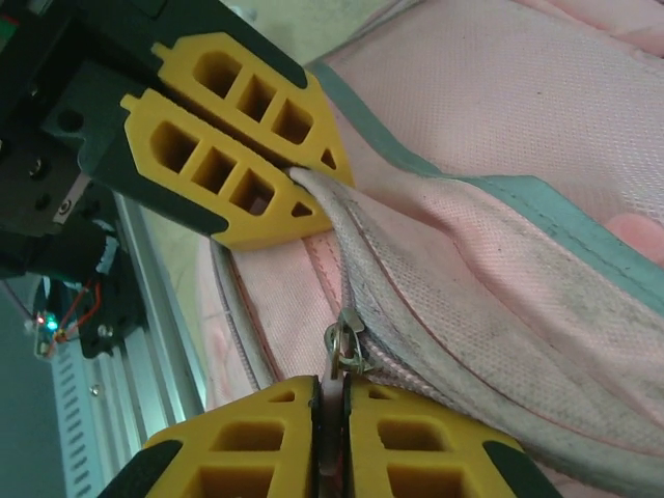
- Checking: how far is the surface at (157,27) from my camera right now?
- About 9.8 centimetres from the camera.
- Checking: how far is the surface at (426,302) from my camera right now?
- About 8.3 centimetres from the camera.
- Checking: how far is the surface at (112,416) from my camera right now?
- About 33.8 centimetres from the camera.
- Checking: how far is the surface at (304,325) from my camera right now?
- About 11.3 centimetres from the camera.
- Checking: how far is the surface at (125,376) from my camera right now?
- About 34.8 centimetres from the camera.
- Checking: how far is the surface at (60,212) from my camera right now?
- About 12.8 centimetres from the camera.
